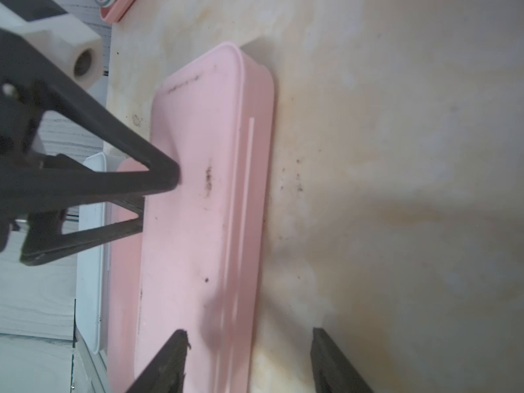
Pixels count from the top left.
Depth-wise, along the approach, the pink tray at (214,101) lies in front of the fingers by 49mm.
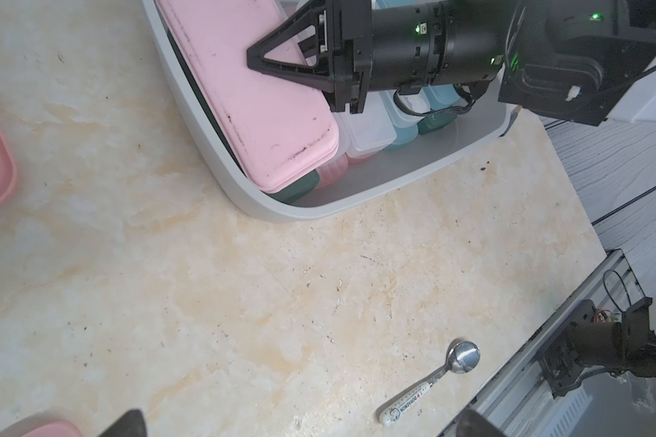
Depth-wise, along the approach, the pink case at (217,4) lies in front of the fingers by 257mm.
